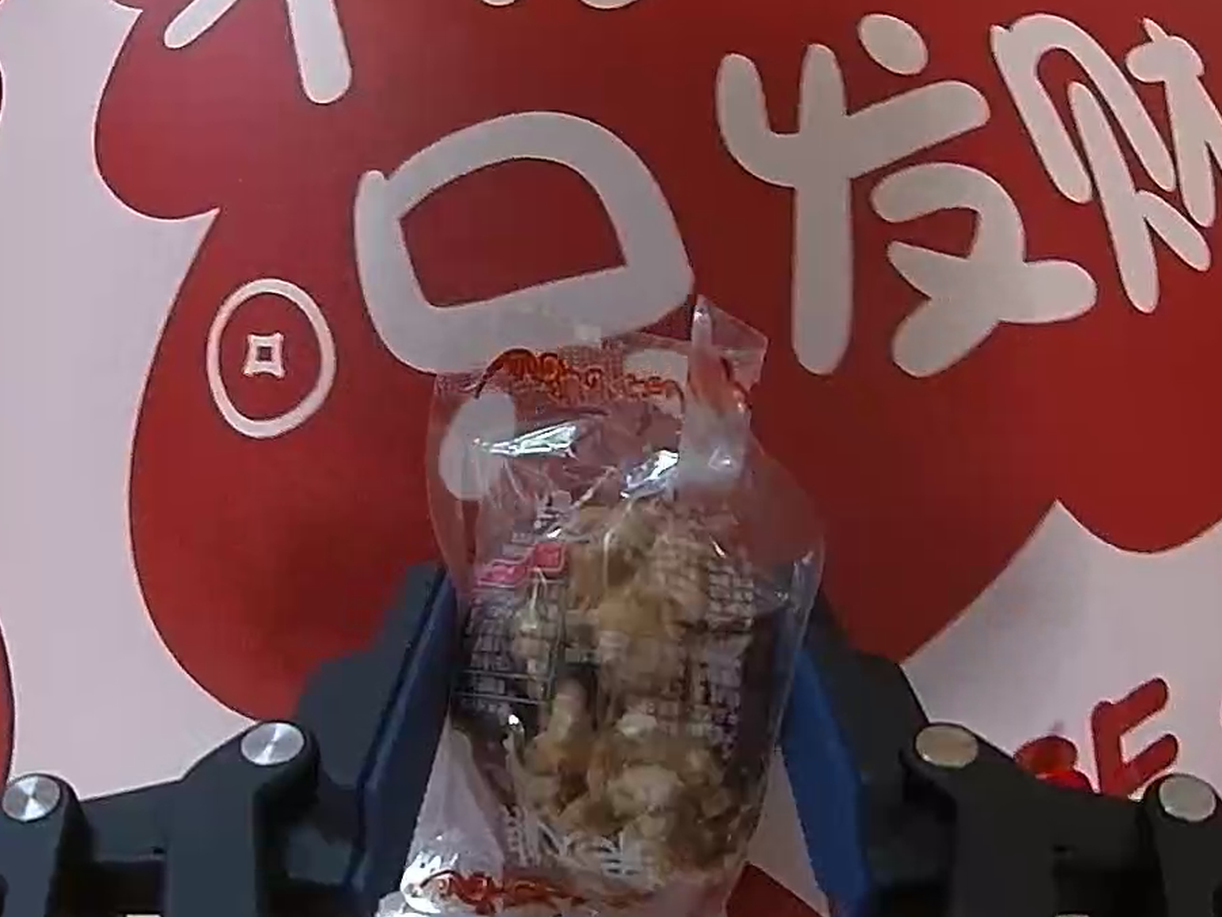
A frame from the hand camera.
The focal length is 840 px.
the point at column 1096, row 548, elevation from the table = 0 mm
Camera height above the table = 133 mm
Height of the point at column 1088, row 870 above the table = 60 mm
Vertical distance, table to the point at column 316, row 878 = 59 mm
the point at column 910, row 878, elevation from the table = 58 mm
